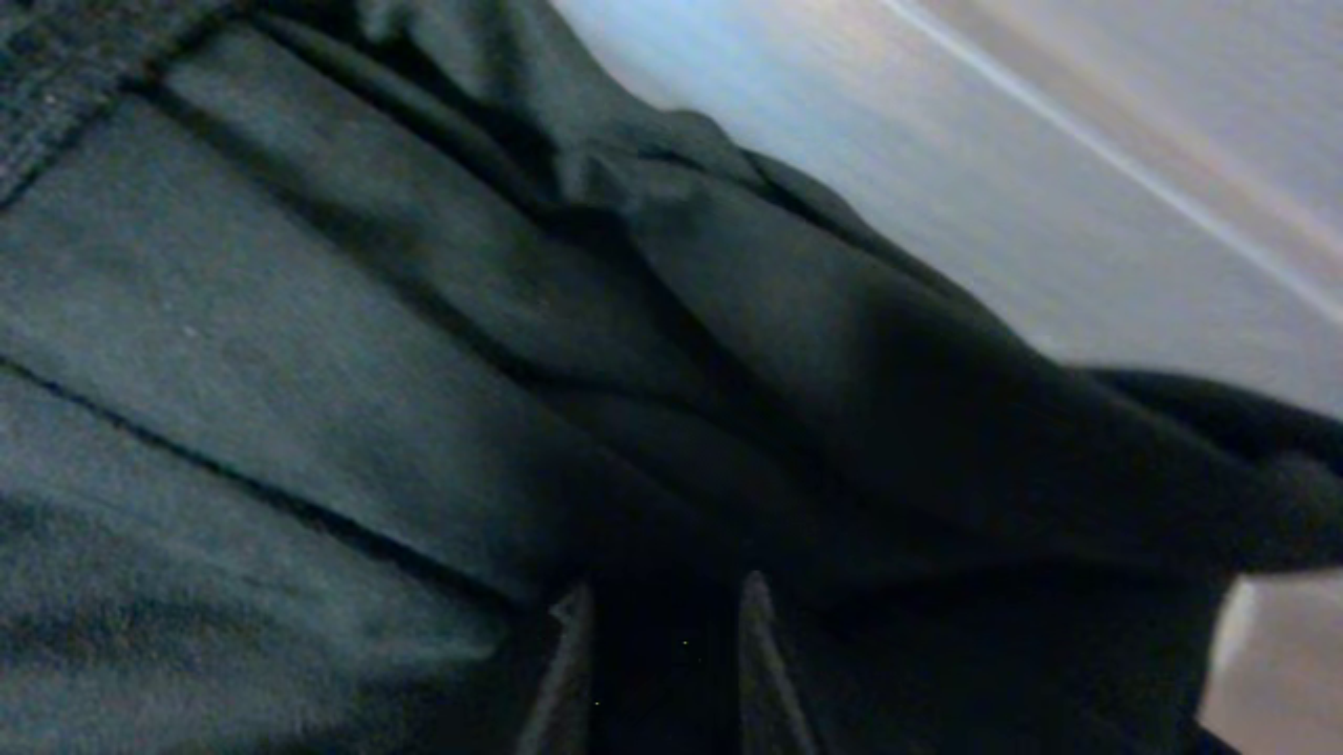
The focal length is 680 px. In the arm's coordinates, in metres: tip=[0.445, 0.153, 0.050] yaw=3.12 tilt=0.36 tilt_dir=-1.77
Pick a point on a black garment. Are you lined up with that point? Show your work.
Black garment: pixel (464, 349)
Going straight down, the gripper lands at: (654, 556)
Gap right in the image ~ -0.035 m
Gap up in the image ~ 0.037 m
Image right, in the arm's axes = (cos(yaw), sin(yaw)) = (cos(3.12), sin(3.12)) = (-1.000, 0.022)
Image up, in the arm's axes = (-sin(yaw), cos(yaw)) = (-0.022, -1.000)
Move = gap right * image right + gap up * image up = -0.035 * (-1.000, 0.022) + 0.037 * (-0.022, -1.000) = (0.034, -0.038) m
New position = tip + move = (0.445, 0.153) + (0.034, -0.038) = (0.479, 0.115) m
Distance to move = sqrt(0.034**2 + (-0.038)**2) = 0.051 m
Lined up (within 0.02 m)? 0.051 >= 0.02, so no
